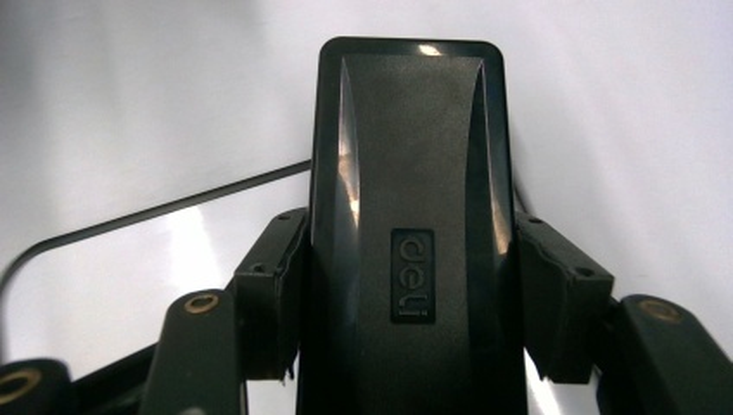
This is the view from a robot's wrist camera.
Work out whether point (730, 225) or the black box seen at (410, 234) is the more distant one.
point (730, 225)
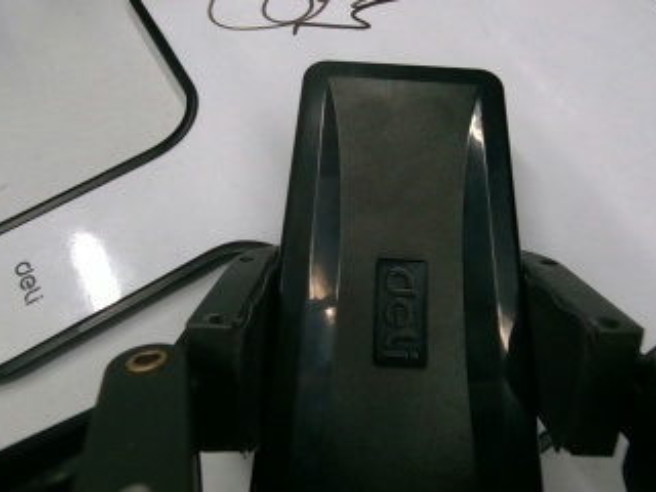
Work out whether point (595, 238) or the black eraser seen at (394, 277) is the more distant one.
point (595, 238)
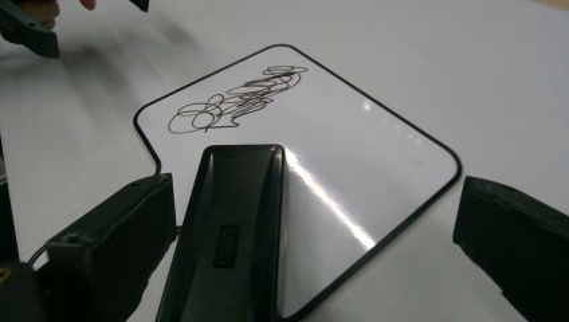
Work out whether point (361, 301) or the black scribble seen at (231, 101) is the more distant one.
the black scribble seen at (231, 101)
